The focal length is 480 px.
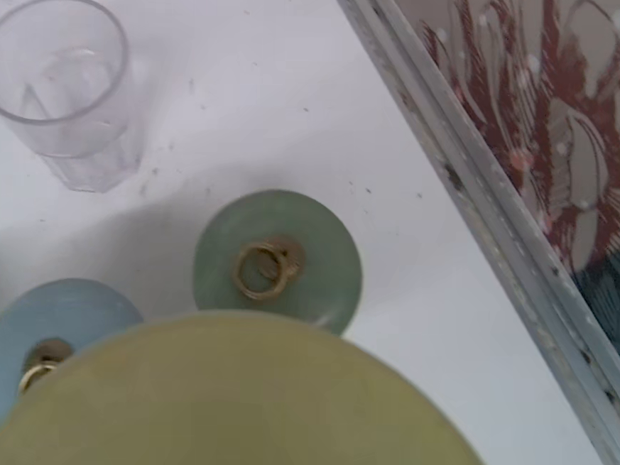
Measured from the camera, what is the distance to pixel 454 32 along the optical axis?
44.2 centimetres

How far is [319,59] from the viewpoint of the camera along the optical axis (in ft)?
1.278

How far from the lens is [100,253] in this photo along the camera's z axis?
297 millimetres

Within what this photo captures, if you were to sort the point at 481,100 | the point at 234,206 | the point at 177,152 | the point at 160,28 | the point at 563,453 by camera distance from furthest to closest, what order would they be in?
1. the point at 481,100
2. the point at 160,28
3. the point at 177,152
4. the point at 563,453
5. the point at 234,206

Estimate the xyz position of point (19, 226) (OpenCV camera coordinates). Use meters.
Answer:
(-0.197, -0.005, 0.294)

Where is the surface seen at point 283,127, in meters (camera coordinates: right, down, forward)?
(-0.022, -0.072, 0.358)

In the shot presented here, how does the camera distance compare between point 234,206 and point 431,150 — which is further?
point 431,150

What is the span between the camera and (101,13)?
26.1 centimetres

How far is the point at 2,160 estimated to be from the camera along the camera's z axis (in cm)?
31.1

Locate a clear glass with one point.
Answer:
[59, 85]

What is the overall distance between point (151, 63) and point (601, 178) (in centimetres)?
32.3

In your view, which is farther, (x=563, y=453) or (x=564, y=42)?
(x=564, y=42)

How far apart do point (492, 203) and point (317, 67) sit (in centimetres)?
16.2

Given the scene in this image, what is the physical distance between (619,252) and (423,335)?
147 millimetres

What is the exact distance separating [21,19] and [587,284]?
1.357 feet

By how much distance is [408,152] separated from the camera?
1.199 feet

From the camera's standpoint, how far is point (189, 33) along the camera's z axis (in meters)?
0.382

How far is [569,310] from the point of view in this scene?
0.379 m
